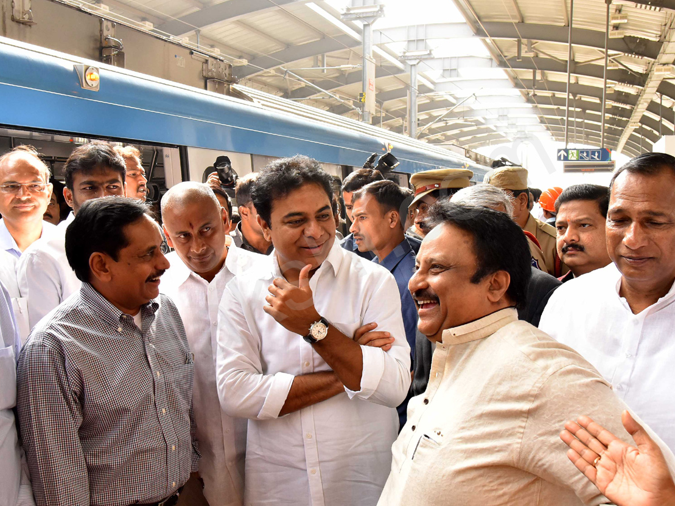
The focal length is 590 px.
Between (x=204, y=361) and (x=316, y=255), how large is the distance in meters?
0.70

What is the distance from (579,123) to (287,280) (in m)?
30.3

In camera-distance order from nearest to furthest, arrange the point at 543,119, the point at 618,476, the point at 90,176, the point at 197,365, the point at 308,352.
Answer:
the point at 618,476 → the point at 308,352 → the point at 197,365 → the point at 90,176 → the point at 543,119

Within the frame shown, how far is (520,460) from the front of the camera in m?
1.30

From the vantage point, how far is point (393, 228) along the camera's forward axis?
340cm

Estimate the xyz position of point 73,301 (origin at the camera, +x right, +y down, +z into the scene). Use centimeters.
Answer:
(-87, 16, 197)

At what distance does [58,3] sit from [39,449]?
397 centimetres

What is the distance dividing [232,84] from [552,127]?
1093 inches

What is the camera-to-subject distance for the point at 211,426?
91.9 inches

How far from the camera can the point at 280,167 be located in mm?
2156

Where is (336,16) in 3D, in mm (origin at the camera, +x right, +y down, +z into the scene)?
(-13, -5527, 13884)

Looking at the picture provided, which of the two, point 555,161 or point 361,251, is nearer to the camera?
point 361,251

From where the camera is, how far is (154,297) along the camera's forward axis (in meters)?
2.08

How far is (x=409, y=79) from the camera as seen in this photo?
66.4ft

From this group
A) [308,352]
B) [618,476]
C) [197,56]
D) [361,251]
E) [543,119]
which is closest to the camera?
[618,476]

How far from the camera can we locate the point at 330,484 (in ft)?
6.40

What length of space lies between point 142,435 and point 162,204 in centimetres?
111

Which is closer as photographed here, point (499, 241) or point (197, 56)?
point (499, 241)

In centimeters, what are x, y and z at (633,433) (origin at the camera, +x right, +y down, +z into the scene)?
(59, 36, 117)

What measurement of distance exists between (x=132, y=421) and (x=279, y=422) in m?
0.48

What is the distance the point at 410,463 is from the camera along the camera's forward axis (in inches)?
58.9

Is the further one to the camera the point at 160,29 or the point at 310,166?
the point at 160,29

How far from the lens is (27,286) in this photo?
8.38 feet
